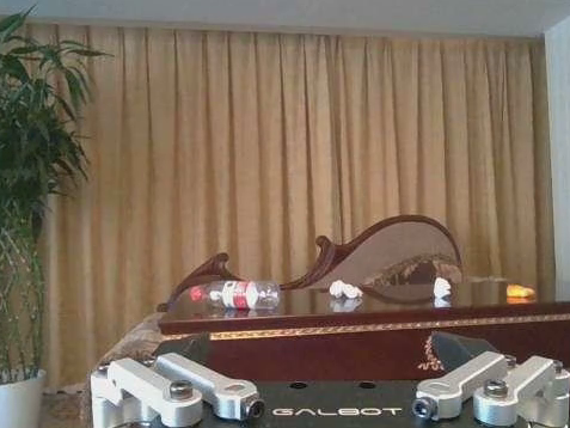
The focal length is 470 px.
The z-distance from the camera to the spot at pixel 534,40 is 346.9 centimeters.
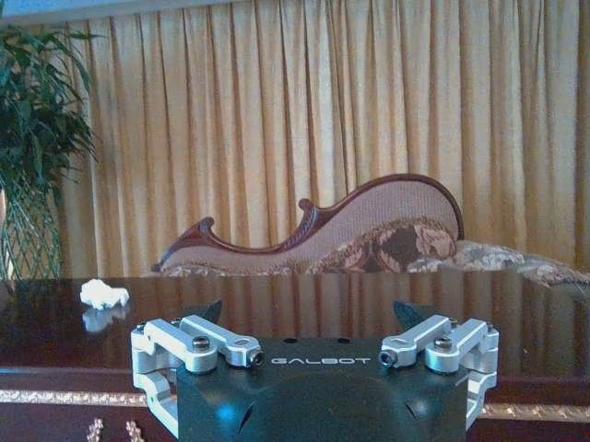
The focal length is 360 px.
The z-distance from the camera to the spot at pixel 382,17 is 238.7 centimeters.
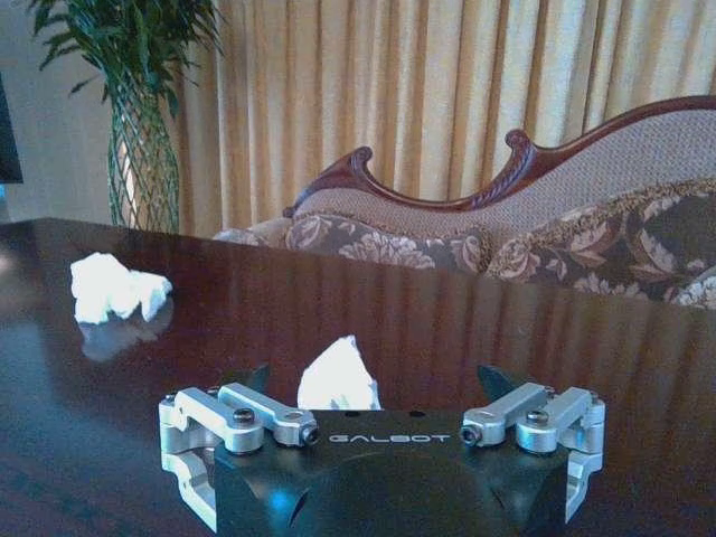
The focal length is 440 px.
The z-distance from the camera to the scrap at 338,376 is 20.5 centimeters.
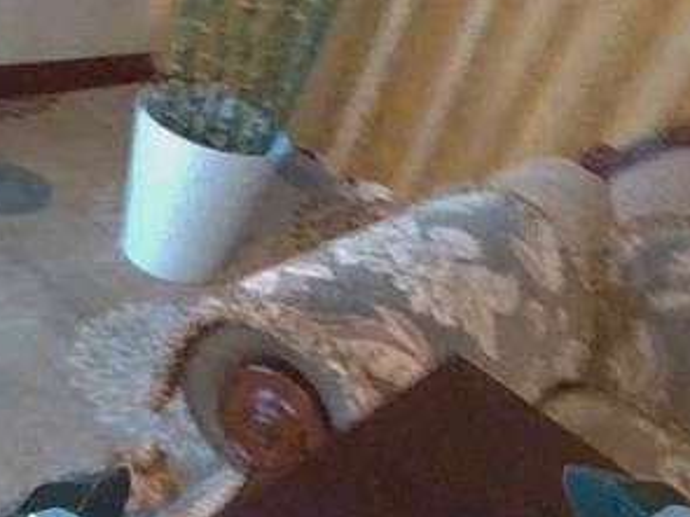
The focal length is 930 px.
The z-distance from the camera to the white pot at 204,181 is 188.4 centimeters.
